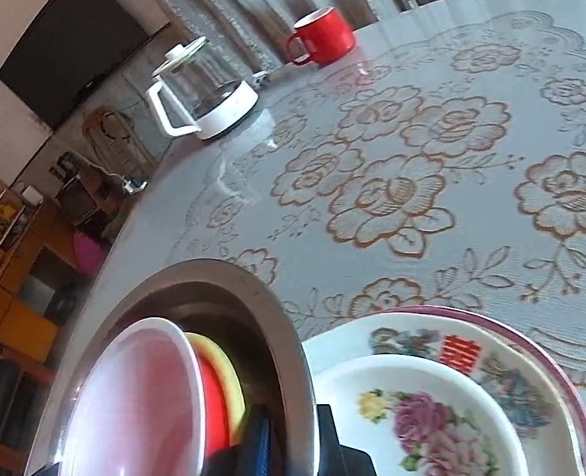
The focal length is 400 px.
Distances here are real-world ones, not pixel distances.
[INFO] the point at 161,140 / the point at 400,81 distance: 2090 millimetres
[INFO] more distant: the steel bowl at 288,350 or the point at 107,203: The point at 107,203
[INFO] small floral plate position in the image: 437,441
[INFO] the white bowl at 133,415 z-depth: 158 millimetres
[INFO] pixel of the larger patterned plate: 554,396
